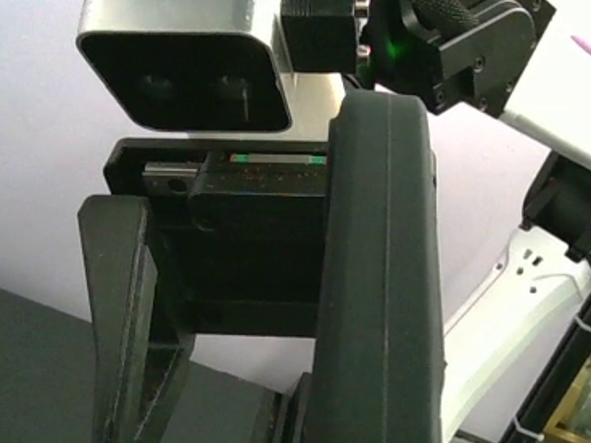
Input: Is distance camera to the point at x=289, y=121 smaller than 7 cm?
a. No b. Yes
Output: a. No
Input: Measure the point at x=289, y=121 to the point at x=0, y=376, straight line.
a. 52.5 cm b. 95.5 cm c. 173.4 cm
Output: a. 52.5 cm
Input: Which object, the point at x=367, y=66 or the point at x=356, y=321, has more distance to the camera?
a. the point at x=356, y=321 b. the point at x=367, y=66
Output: b. the point at x=367, y=66
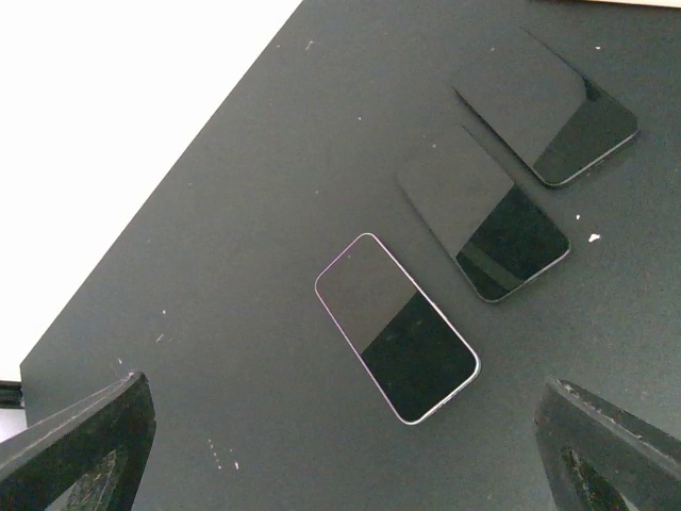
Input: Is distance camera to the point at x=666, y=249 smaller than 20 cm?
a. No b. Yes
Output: a. No
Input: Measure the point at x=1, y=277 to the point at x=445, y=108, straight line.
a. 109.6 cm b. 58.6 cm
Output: b. 58.6 cm
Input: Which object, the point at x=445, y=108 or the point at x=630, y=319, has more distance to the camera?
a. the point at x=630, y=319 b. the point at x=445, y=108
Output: b. the point at x=445, y=108
